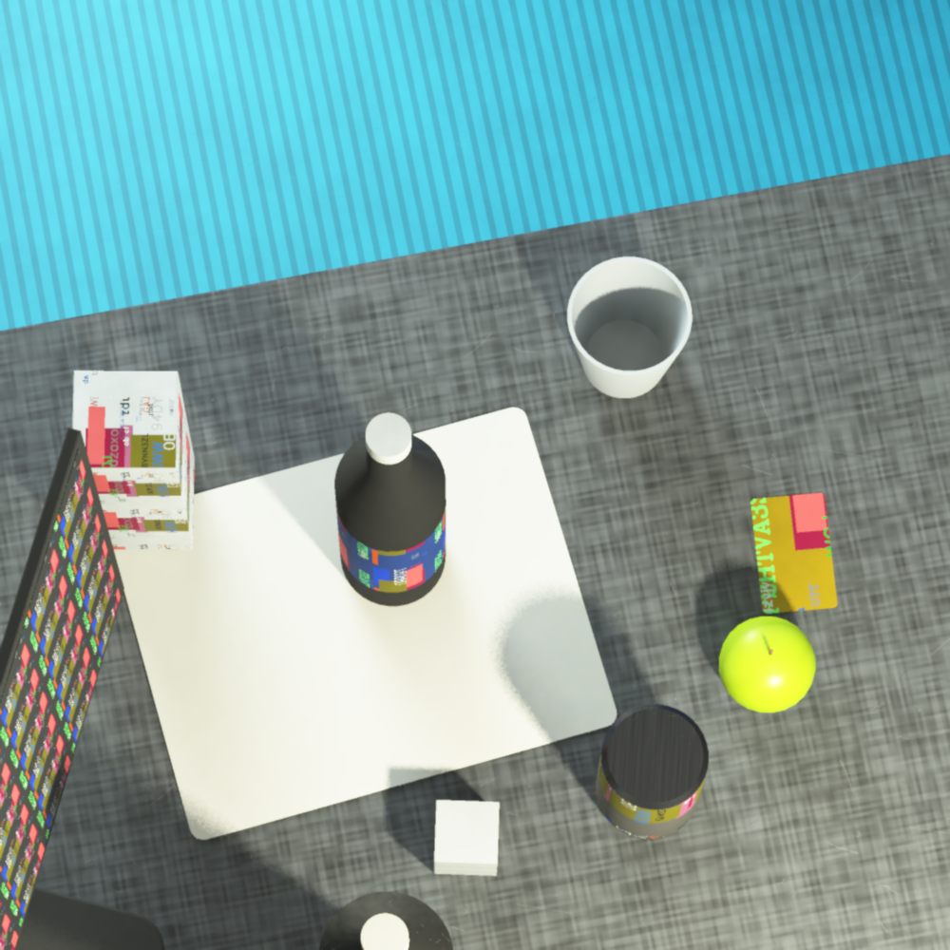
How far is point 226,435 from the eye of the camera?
3112 millimetres

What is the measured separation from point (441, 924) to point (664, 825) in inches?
10.48

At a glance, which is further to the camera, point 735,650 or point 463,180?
point 463,180

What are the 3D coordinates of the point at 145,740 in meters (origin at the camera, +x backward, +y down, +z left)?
(-3.048, 0.189, 0.234)

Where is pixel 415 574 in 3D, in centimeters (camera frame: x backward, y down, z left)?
(-300.3, 7.0, 4.2)

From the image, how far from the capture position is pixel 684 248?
3155mm

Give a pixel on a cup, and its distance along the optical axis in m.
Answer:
[628,324], 3.134 m

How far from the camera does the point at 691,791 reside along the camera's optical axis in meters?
2.931

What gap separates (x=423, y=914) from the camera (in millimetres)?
2763

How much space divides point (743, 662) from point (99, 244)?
1.008m

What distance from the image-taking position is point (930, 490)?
10.186ft

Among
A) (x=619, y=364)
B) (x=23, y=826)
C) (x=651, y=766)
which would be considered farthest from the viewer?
(x=619, y=364)

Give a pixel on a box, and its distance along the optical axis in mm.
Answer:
(139, 456), 2886 mm

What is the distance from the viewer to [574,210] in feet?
12.515

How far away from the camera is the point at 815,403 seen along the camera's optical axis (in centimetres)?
312.2

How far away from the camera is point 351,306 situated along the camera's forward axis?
314.0 cm

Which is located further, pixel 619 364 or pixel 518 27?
pixel 518 27

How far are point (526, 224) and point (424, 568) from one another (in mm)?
861

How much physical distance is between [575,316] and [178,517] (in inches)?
12.54
